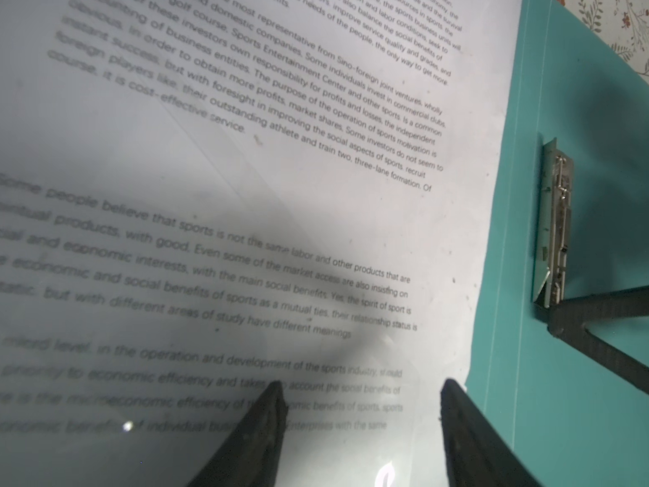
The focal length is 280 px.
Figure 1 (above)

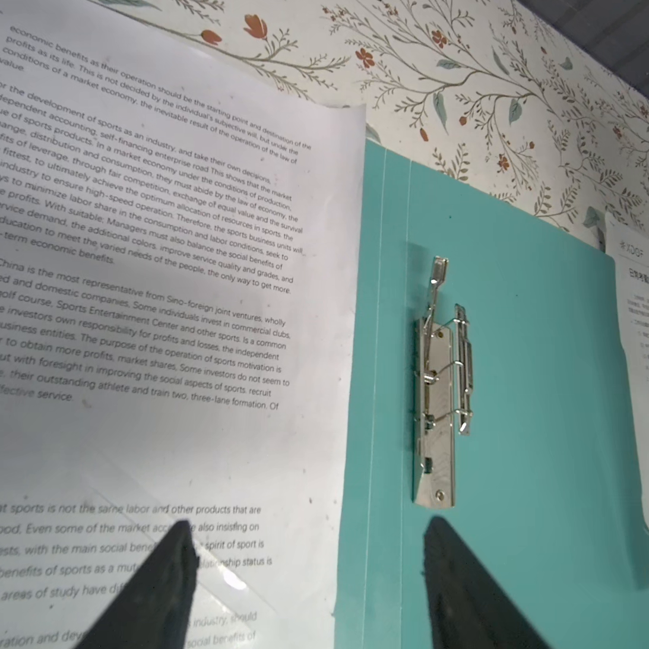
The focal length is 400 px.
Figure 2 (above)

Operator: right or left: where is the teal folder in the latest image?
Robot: right
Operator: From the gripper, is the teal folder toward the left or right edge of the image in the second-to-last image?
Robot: right
